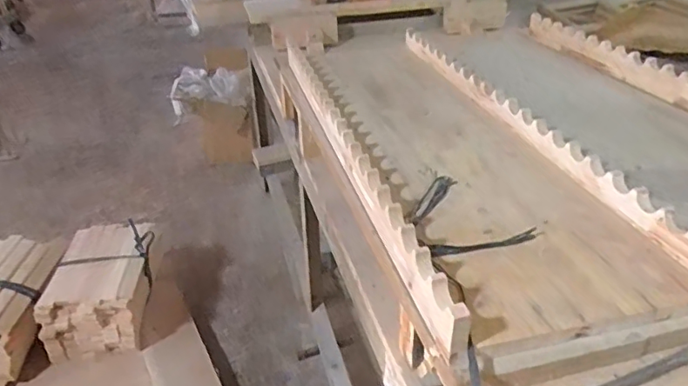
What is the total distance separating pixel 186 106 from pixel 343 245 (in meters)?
2.042

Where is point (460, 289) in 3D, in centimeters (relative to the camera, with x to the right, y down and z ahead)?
(13.6, 11.2, 63.4)

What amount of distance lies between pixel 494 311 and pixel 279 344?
1.338 m

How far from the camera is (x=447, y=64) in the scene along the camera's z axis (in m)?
1.243

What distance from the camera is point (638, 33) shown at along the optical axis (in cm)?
147.3

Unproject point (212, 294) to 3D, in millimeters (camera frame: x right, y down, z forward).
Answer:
(-484, 372, 1988)

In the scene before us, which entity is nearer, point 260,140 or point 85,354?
point 85,354

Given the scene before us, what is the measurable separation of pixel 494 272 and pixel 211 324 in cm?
142.7

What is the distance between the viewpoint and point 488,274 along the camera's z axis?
667 mm

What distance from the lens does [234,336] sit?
6.125 feet

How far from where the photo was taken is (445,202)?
79.9cm

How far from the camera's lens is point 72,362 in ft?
5.147

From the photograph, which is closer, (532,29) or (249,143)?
(532,29)

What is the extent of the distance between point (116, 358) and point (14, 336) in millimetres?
281

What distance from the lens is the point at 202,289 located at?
200.5cm

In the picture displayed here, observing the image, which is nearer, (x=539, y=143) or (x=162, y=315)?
(x=539, y=143)

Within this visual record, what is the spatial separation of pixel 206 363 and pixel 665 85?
136.1cm

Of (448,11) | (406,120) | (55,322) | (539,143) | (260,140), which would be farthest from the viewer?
(260,140)

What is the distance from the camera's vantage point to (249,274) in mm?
2106

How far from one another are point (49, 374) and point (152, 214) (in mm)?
1115

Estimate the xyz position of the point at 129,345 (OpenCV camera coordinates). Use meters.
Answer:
(-0.625, 0.445, 1.578)

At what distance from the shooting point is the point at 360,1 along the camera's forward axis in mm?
2208

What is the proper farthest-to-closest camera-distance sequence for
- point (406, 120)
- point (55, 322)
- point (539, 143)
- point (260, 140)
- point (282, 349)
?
point (260, 140), point (282, 349), point (55, 322), point (406, 120), point (539, 143)
